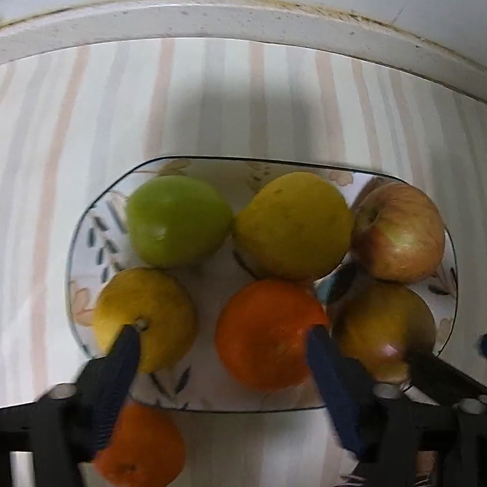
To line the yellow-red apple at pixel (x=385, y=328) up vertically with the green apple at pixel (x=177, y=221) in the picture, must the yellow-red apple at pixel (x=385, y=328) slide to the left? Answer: yes
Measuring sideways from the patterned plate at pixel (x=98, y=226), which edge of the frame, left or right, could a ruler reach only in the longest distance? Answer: right
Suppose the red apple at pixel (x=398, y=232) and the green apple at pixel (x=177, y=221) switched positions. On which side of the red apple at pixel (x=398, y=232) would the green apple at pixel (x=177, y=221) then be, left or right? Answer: right
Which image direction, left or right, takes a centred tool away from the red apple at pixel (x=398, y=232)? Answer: left
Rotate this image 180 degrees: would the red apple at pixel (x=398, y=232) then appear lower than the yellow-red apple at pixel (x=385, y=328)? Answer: yes
